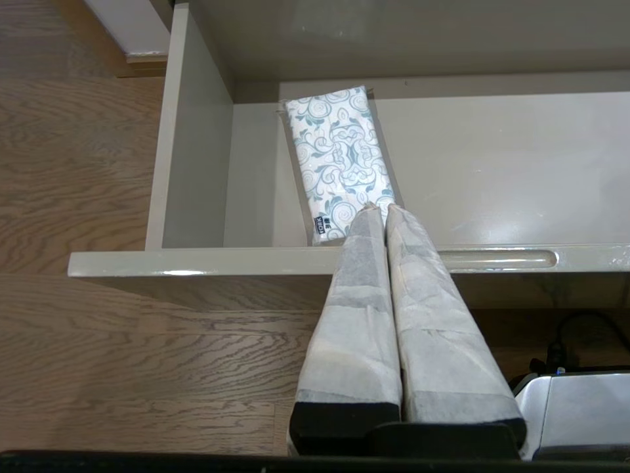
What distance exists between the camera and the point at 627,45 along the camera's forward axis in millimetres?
497

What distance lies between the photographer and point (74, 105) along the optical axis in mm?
1157

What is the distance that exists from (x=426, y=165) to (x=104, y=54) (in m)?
0.962

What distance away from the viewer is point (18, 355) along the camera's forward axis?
0.976 metres

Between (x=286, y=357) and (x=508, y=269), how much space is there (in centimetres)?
67.1

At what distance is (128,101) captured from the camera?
1140 mm

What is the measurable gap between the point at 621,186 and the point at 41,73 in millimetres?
1363

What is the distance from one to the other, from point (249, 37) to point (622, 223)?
1.643 ft

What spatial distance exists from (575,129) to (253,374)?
0.723 m

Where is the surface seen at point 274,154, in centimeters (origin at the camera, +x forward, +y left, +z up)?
(58.3, 5.3, 10.9)

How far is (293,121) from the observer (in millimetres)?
556

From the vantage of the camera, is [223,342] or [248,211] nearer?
[248,211]

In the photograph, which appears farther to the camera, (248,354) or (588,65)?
(248,354)

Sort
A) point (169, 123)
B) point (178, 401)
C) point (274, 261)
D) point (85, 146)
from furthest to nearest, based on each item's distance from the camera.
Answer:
point (85, 146) > point (178, 401) > point (169, 123) > point (274, 261)

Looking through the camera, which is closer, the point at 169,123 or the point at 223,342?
the point at 169,123

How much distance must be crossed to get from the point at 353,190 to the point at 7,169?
40.16 inches

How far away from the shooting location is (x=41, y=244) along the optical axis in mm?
1046

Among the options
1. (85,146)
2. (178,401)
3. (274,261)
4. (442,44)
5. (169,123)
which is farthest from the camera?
(85,146)

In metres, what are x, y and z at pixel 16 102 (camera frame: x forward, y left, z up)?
(1.183, 0.780, 0.352)

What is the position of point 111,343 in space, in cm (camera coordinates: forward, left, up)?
(95.2, 43.7, -23.2)

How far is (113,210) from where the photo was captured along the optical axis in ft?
3.440

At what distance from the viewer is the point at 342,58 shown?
21.74 inches

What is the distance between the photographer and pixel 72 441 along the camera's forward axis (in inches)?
35.25
